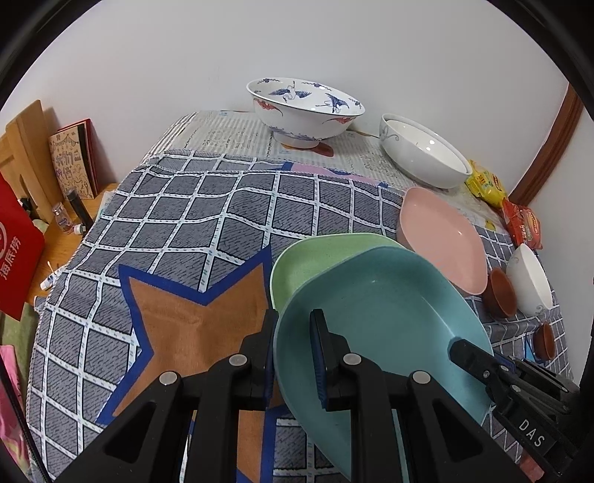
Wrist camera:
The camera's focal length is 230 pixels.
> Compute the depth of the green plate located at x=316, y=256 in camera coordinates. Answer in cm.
18.8 cm
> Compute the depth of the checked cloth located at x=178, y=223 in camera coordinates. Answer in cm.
18.8 cm
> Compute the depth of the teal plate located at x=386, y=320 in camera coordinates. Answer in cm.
14.1 cm
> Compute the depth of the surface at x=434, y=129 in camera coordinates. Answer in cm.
38.8 cm
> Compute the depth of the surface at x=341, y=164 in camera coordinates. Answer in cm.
31.1 cm
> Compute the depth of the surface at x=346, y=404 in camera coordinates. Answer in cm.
6.6 cm
